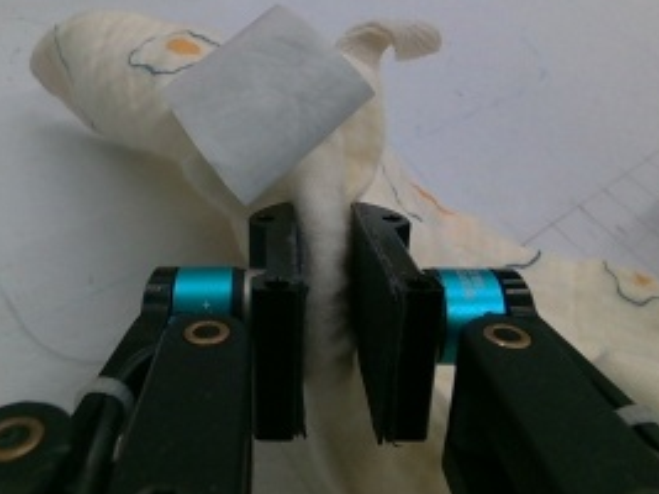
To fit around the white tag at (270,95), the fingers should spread 33 mm.
